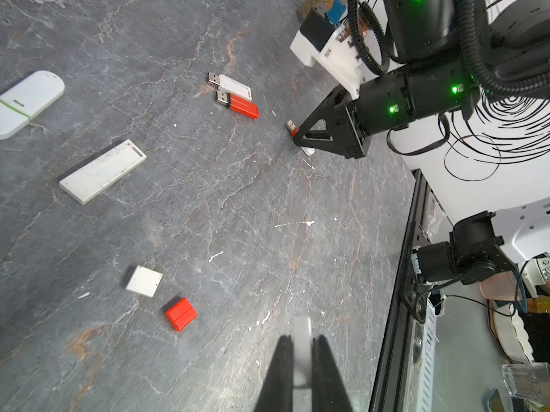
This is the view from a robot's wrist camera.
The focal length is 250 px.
the small white usb cover at column 301, row 333 observed depth ... 9.8 cm
point-to-point distance the white cap at column 144, row 280–the small white usb cover at column 301, row 333 ... 13.7 cm
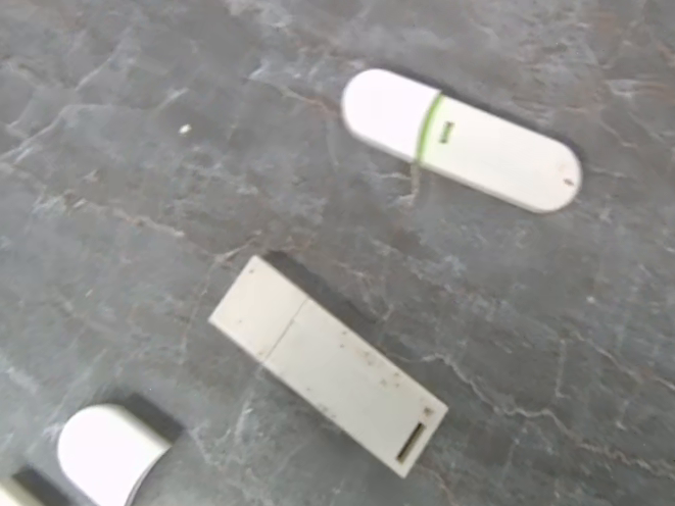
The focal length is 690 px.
the grey drive at column 330, row 362 observed depth ... 15.8 cm
point-to-point distance the white oval drive at column 461, row 139–the rounded white cover at column 113, row 452 ... 10.4 cm
